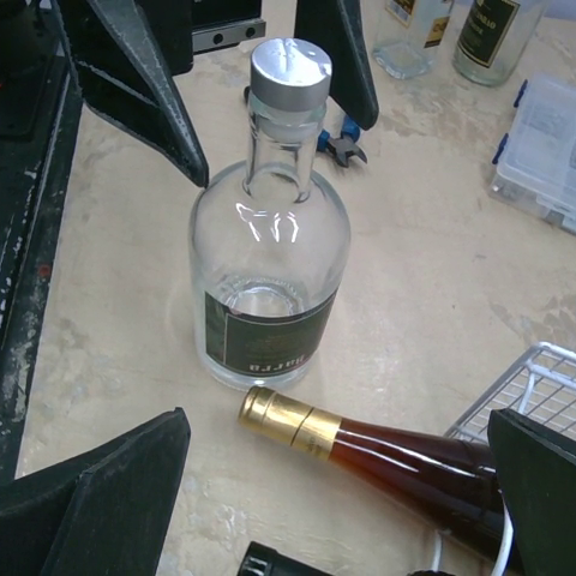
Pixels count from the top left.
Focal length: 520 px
Operator: If crop_x is updated from the amber bottle at column 433, row 471's center x to the silver cap at column 289, row 83's center x, does the crop move toward the right or left?
Robot: left
Operator: Which of the amber bottle at column 433, row 471 or the silver cap at column 289, row 83 has the larger y coordinate if y increases upward in the image?
Robot: the silver cap
Operator: With y pointing up, when moving the mouse from the amber bottle at column 433, row 471 to the silver cap at column 289, row 83, is the vertical offset positive or negative?
Robot: positive
Operator: If a hand at the photo's centre retreats from the amber bottle at column 433, row 471, does it go left or right?
Robot: left
Operator: A robot must reject the incorrect claim about distance to the camera. Which does it reject: the amber bottle at column 433, row 471 is nearer or the silver cap at column 289, row 83 is nearer?
Robot: the amber bottle is nearer
Operator: Of the statements the silver cap at column 289, row 83 is nearer or the amber bottle at column 433, row 471 is nearer, regarding closeness to the lens, which one holds?
Robot: the silver cap is nearer
